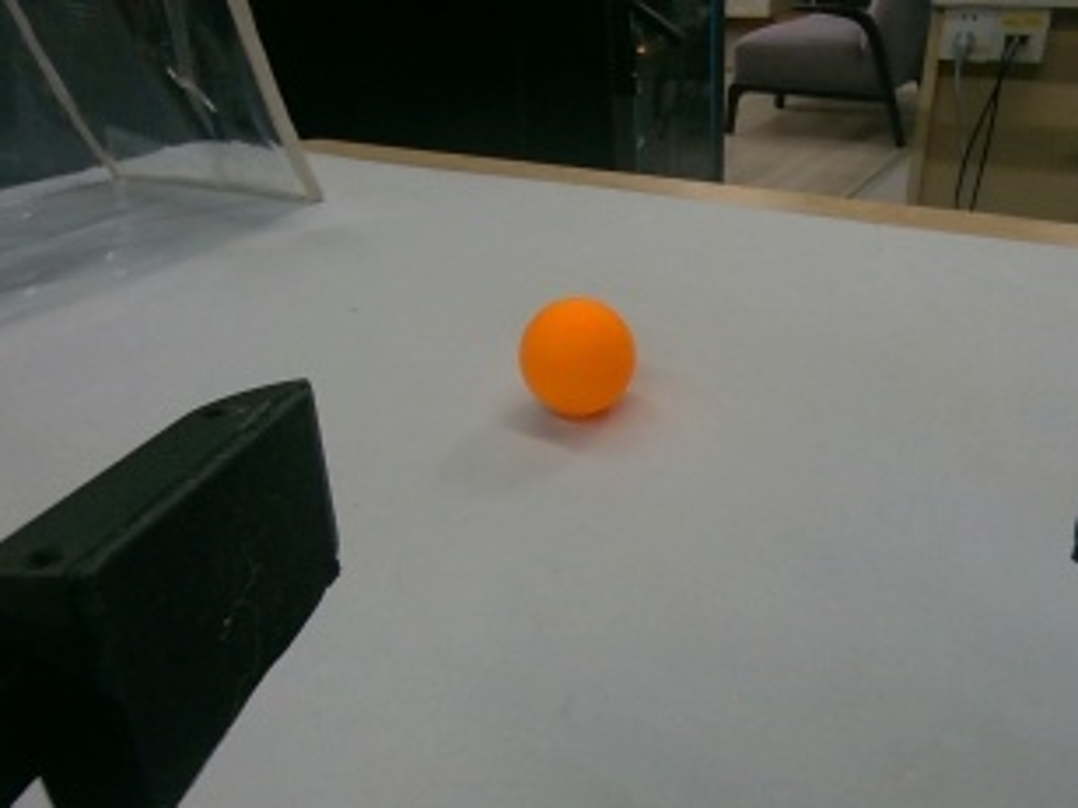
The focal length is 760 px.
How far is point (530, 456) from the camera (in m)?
0.252
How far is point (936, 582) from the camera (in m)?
0.197
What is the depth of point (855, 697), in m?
0.169
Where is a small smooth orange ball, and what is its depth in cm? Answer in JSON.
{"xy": [575, 351], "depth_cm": 25.0}
